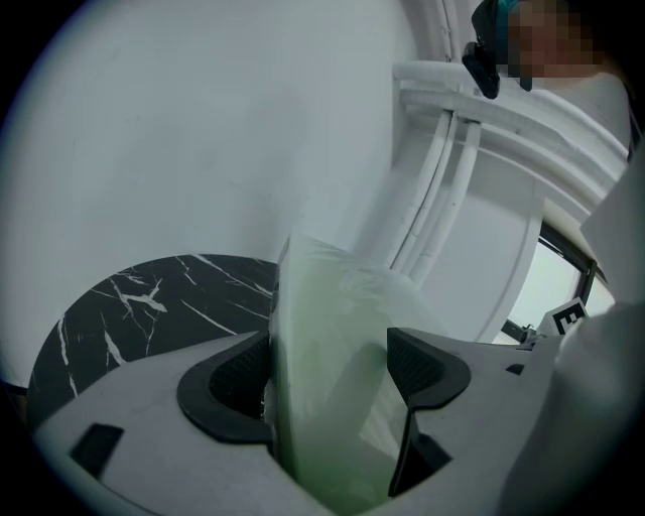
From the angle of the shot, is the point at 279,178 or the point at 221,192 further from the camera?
the point at 279,178

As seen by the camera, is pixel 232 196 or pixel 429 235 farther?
pixel 429 235

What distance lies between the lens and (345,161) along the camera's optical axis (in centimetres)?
61.5

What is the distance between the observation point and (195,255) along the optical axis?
1.095ft

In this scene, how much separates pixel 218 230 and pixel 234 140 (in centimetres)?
24.5

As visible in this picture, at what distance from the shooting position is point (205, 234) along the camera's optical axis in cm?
35.2

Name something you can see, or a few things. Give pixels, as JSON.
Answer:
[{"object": "table", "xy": [132, 301]}, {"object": "packet", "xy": [332, 332]}]

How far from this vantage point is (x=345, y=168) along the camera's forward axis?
25.09 inches

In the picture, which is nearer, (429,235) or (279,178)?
(279,178)

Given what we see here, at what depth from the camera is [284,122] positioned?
355 mm

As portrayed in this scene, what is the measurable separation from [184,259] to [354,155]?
0.77 meters

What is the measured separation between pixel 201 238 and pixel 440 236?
94.8cm

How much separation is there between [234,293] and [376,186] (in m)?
0.99

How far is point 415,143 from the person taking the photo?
2.863 feet

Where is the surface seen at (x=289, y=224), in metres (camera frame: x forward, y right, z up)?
(0.563, -0.131, 0.127)

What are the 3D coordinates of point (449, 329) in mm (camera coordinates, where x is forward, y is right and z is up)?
(721, 766, -436)

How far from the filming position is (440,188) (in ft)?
2.20

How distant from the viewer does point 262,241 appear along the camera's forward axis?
50.7 cm
